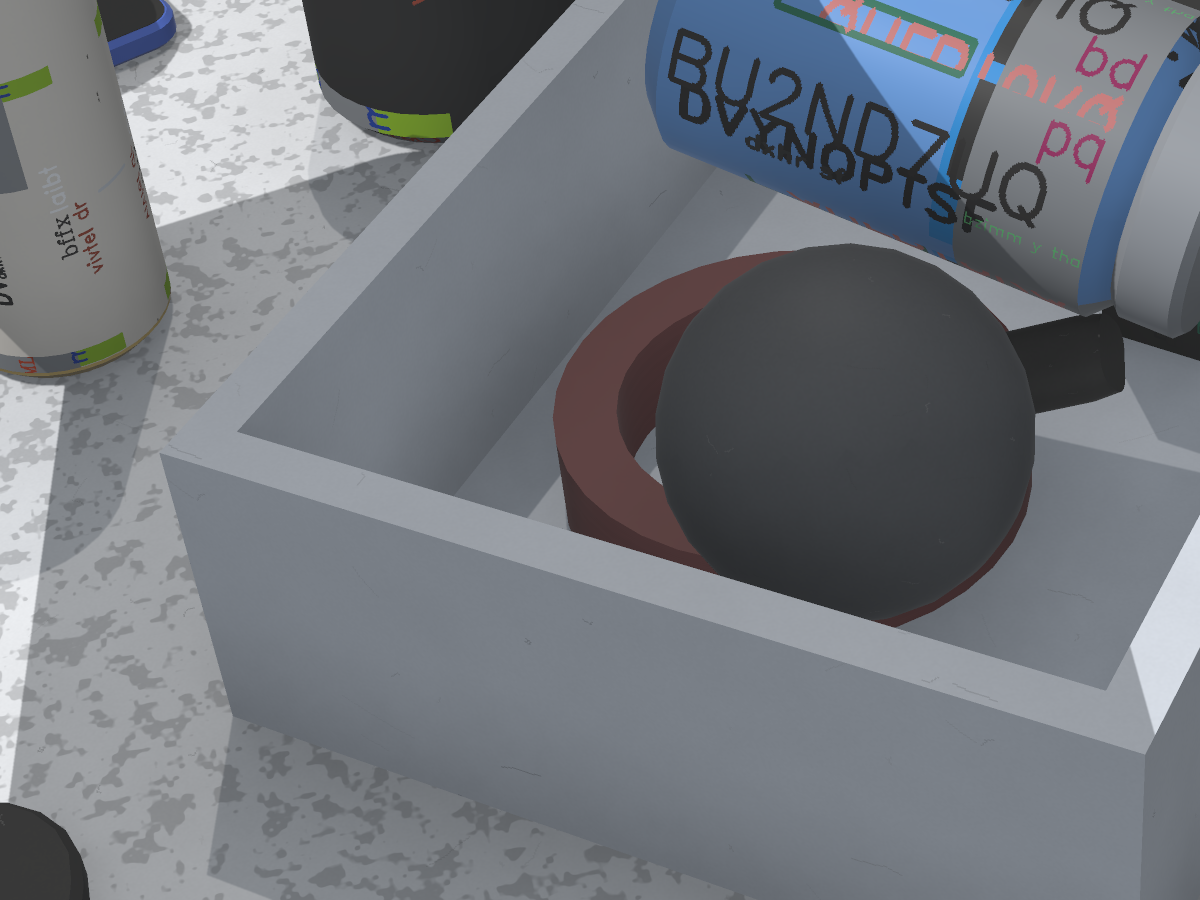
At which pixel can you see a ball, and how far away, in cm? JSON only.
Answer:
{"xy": [846, 430], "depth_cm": 50.7}

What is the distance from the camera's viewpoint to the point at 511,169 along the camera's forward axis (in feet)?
2.029

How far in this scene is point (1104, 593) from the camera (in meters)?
0.589

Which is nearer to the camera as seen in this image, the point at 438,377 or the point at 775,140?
the point at 775,140

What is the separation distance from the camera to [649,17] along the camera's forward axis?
66.0 centimetres

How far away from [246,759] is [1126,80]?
0.225m

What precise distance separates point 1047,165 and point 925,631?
0.345ft

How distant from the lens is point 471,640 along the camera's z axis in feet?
1.747

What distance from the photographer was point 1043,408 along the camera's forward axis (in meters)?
0.581

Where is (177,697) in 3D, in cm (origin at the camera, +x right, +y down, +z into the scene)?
(-9.0, 5.3, 59.9)

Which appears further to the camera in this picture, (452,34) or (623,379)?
(452,34)

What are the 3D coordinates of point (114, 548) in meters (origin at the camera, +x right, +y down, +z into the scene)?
(-0.110, 0.022, 0.636)

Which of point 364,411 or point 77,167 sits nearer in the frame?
point 364,411

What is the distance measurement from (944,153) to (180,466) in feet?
0.528

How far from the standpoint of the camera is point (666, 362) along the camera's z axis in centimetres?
63.7

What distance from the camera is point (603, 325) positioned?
2.083 feet

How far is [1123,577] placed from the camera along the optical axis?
0.592 metres

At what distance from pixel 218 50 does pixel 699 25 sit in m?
0.258
